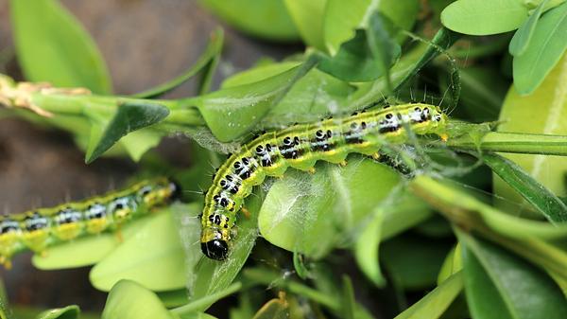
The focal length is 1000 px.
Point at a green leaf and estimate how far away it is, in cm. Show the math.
Location: (324, 205)
Edge pixels: (262, 232), (396, 173)
Apparent span = √((396 - 262)² + (232 - 173)²) = 146 px
Real span ≈ 1.7 cm
Distance = focal length · real span / apparent span = 1000 · 1.7 / 146 = 11.6 cm
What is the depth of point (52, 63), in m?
0.155
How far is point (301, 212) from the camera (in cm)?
11.7
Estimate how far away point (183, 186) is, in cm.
14.8
